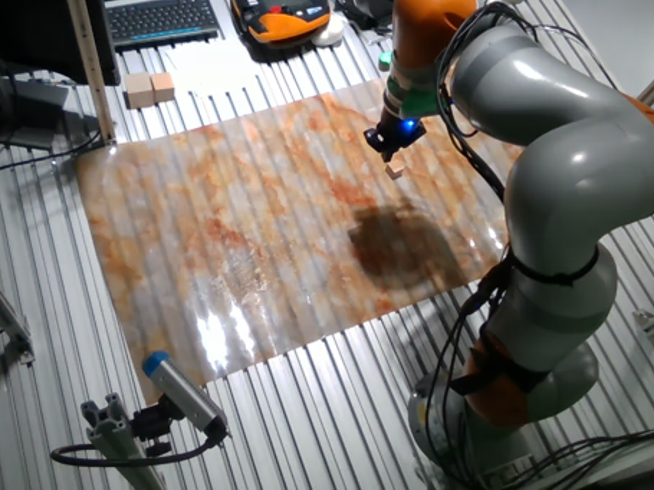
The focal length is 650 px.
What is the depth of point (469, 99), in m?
0.887
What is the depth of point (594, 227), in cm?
73.6
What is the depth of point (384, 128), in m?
1.241
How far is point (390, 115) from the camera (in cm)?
120.5
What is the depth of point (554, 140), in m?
0.744
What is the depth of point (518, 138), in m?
0.869
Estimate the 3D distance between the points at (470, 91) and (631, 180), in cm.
25.0
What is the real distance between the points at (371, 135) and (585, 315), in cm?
55.4
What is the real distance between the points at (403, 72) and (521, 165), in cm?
39.4
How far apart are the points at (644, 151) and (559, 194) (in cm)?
10.5
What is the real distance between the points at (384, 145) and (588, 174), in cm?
61.9
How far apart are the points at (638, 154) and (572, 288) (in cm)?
18.4
